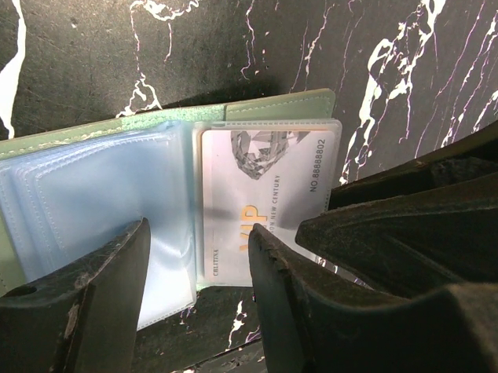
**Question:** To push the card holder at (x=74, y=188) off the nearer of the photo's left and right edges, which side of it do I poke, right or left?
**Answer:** Right

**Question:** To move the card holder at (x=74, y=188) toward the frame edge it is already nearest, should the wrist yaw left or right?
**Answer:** Right

